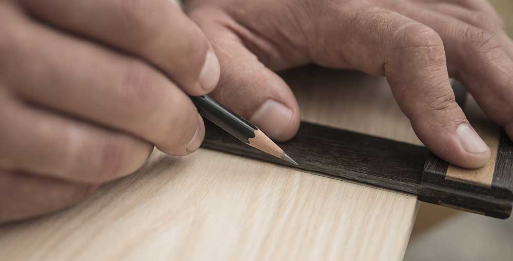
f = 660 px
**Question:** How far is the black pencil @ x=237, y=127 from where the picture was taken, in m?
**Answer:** 0.231

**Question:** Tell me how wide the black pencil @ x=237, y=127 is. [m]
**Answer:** 0.007

